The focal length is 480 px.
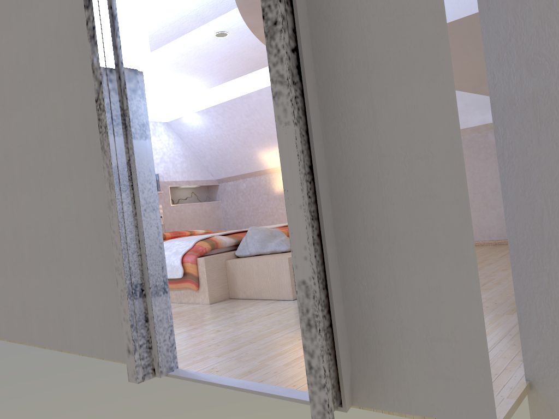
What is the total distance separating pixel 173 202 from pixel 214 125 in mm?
1408

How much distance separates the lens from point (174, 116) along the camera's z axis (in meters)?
7.13

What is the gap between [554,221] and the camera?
1.44 m

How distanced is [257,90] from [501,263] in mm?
3582

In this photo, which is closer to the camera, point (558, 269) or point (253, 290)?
point (558, 269)

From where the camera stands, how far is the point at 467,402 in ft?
4.23

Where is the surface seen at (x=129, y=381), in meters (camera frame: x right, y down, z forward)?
(-0.63, 0.72, 2.02)

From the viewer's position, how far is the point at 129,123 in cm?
204

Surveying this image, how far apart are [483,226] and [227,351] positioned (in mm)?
3970

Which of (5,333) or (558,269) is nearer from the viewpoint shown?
(558,269)

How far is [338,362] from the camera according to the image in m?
1.49

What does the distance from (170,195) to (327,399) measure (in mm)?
6538

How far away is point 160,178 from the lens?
711 cm

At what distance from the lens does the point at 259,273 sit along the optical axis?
11.8 feet

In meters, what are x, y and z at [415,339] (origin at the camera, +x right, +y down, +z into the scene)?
(0.38, 0.37, 1.37)

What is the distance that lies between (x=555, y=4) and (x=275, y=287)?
2.55 meters

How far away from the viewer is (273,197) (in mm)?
7270

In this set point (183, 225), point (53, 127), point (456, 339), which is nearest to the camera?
point (456, 339)

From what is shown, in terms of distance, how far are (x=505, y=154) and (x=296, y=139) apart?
675 millimetres

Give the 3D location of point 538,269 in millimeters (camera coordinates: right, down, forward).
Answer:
(791, 183, 1479)

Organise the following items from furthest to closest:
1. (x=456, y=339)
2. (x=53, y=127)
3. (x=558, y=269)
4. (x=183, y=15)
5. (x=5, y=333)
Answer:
(x=183, y=15), (x=5, y=333), (x=53, y=127), (x=558, y=269), (x=456, y=339)

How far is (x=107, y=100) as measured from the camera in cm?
201

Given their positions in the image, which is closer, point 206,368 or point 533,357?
point 533,357
